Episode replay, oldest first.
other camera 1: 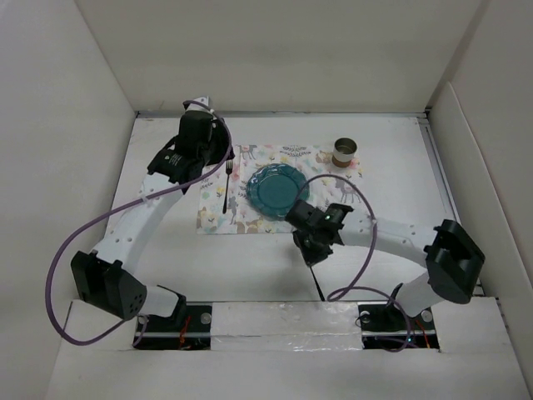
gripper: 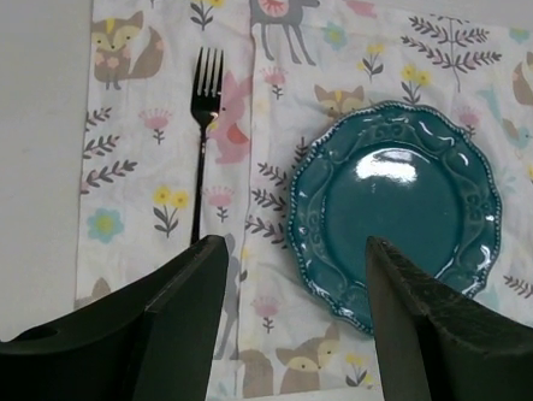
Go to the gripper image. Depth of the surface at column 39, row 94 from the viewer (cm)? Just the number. 37.5
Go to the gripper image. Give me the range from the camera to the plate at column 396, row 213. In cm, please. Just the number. 41.7
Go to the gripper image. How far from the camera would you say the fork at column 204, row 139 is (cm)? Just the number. 39.4
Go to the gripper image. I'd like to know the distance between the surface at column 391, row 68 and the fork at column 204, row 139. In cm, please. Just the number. 18.6
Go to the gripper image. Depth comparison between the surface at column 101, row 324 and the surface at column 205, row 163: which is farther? surface at column 205, row 163
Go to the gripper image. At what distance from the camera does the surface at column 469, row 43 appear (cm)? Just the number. 44.7
